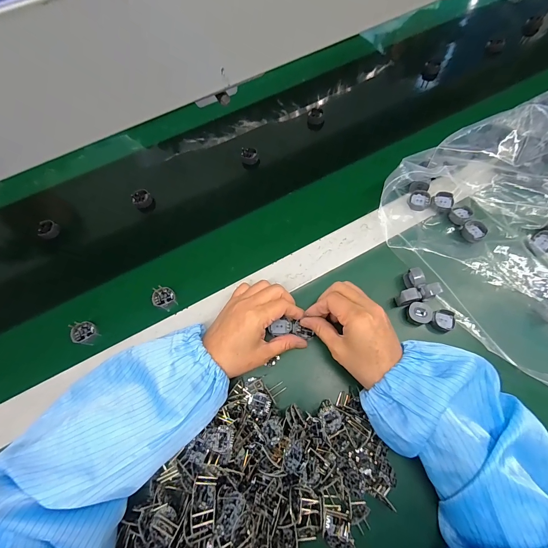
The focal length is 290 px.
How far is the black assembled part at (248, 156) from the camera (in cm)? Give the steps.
Opposite edges: (240, 156), (258, 156)
Real size ≈ 3.0 cm
Size in pixels = 258 - 240 = 18 px
Distance from the camera = focal length * real size / size in pixels = 290 * 3.0 / 18 = 48.3 cm
